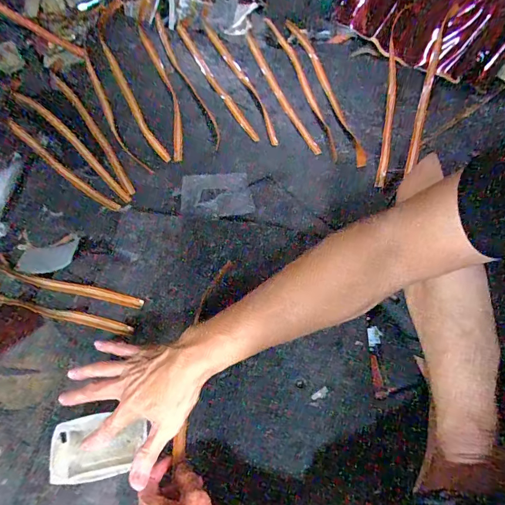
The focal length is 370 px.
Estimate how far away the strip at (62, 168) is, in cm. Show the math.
Opposite edges: (7, 123), (118, 211)
True span: about 27.1 cm
Apparent span = sqrt((118 - 7)^2 + (211 - 123)^2) = 142 px
Distance = focal length * true span / apparent span = 370 * 27.1 / 142 = 70.6 cm
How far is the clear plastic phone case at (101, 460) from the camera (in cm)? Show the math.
Opposite edges: (49, 454), (146, 438)
True span: about 11.3 cm
Apparent span = sqrt((146 - 49)^2 + (454 - 438)^2) = 98 px
Distance = focal length * true span / apparent span = 370 * 11.3 / 98 = 42.7 cm
